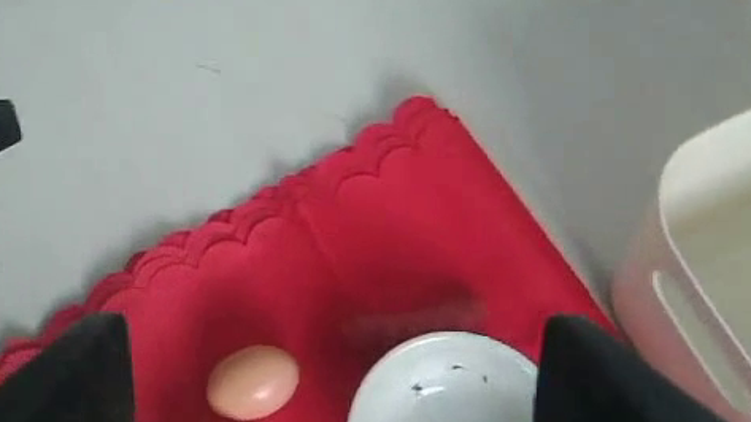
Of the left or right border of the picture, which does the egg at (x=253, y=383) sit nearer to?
left
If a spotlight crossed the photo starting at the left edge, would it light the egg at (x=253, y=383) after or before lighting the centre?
before
